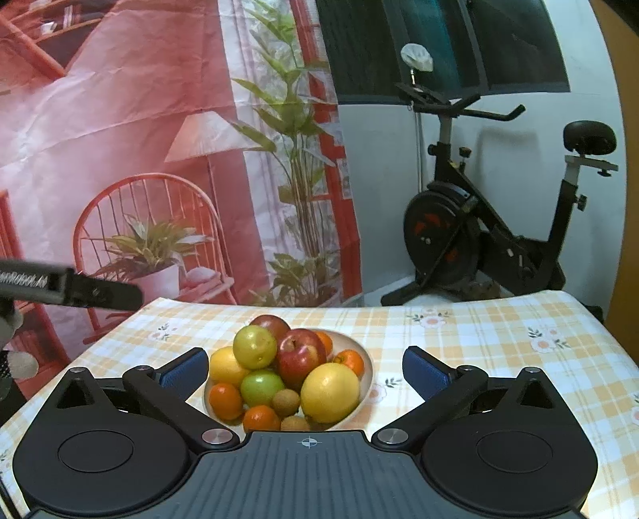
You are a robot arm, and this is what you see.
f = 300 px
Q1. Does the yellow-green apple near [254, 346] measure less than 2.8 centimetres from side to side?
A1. No

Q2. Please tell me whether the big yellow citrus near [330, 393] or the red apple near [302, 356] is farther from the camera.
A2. The red apple

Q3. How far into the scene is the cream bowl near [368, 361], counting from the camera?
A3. 31.8 centimetres

